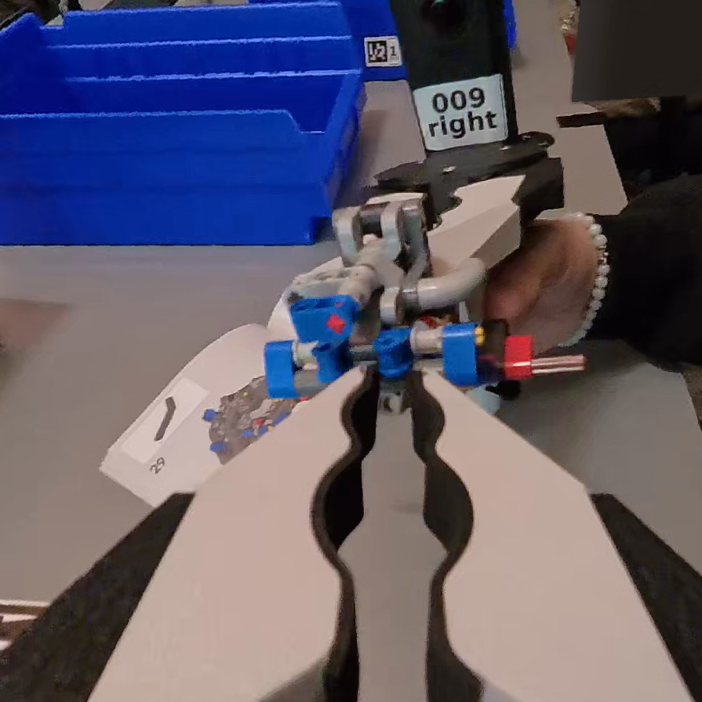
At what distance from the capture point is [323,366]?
16.0 centimetres

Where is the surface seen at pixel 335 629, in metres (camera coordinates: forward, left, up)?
(0.071, 0.002, -0.033)

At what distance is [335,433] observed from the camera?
0.362ft

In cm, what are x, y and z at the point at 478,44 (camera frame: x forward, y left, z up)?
(28.5, -5.5, 12.6)

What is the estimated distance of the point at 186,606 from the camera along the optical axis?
7.6cm

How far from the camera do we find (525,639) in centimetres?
6.9

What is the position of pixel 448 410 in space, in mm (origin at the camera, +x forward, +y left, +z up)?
(116, -18, -12)

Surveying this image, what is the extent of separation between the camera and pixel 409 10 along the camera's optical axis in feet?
0.925

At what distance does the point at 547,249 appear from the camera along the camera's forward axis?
26.2 centimetres

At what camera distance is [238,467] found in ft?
0.337

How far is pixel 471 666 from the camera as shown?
0.215ft

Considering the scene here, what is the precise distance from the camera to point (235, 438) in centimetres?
34.1
